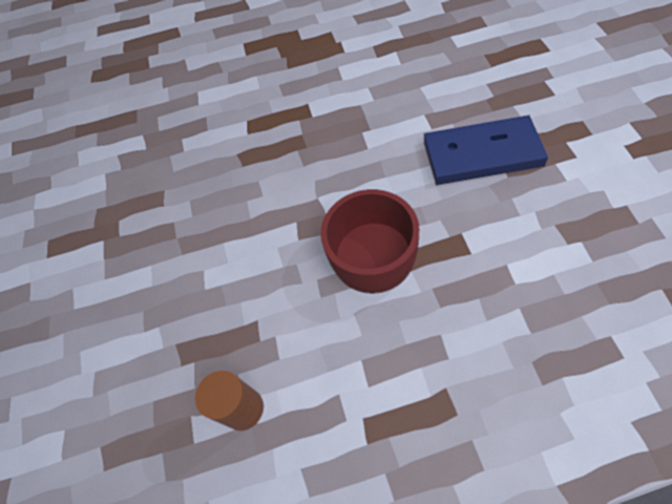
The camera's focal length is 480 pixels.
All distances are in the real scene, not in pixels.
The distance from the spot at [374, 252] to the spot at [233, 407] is 16.9 cm.
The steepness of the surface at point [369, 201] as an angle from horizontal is 89°.
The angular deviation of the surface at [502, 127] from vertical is 90°.
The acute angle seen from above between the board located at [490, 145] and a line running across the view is 7°.
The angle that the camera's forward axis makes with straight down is 29°.
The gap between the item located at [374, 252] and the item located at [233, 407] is 10.4 cm.
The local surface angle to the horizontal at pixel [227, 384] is 0°.
